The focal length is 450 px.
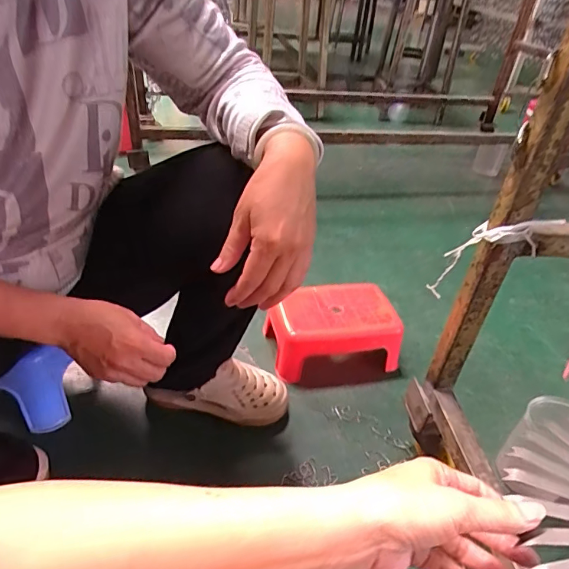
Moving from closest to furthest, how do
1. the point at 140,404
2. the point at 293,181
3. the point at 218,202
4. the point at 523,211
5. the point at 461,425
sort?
1. the point at 293,181
2. the point at 523,211
3. the point at 218,202
4. the point at 461,425
5. the point at 140,404

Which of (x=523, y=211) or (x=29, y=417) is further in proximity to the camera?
(x=29, y=417)

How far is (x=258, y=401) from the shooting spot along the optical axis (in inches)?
28.83

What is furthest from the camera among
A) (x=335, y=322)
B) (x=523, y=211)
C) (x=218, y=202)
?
(x=335, y=322)

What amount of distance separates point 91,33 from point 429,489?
1.555 feet

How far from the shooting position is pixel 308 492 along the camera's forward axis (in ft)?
0.854

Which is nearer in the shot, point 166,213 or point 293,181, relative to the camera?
point 293,181

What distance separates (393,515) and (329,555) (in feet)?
0.133

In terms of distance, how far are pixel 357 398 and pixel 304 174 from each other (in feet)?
1.757

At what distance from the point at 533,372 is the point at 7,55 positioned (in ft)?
3.376

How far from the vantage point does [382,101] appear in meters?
2.406

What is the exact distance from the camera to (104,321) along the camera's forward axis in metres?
0.447

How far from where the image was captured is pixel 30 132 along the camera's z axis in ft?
1.420

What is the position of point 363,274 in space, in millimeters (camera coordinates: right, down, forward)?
(201, -26, 1144)

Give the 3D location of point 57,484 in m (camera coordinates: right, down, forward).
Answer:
(-0.128, 0.113, 0.255)

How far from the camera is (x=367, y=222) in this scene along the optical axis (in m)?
1.433

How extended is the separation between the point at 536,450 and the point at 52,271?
1.626ft

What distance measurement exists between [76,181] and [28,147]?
6.3 centimetres

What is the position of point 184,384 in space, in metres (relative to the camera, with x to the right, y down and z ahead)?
(-0.160, 0.160, 0.721)

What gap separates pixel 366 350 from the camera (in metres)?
0.844

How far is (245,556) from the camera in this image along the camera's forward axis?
23.7cm

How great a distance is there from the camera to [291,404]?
78.3cm

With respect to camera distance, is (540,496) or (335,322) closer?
(540,496)
